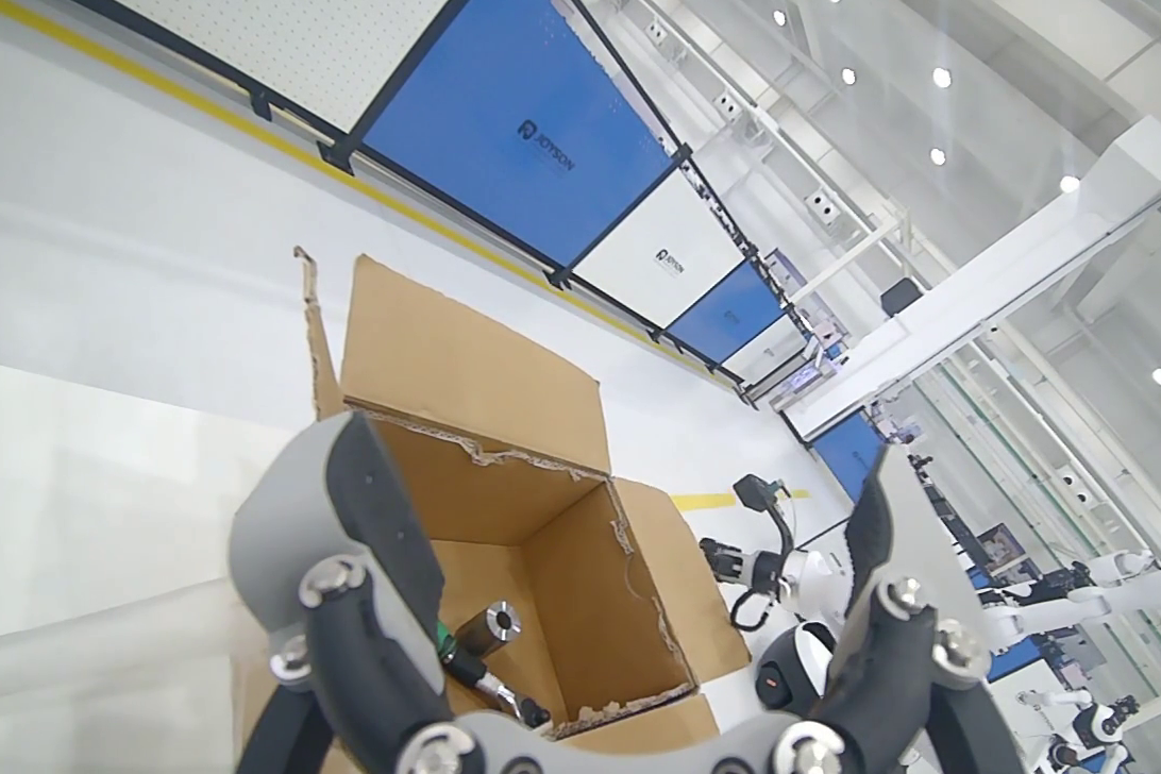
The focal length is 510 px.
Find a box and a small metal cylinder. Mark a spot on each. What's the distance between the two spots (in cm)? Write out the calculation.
Box: at (495, 435), depth ≈ 44.4 cm
Small metal cylinder: at (491, 625), depth ≈ 45.5 cm
Difference across the image ≈ 17.3 cm
Depth difference = 45.5 − 44.4 = 1.1 cm
Straight-line distance = √(difference across the image² + depth difference²) = √(17.3² + 1.1²) = 17.3 cm
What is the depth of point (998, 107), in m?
5.15
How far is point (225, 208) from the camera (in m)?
1.40
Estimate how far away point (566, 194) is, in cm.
273.0
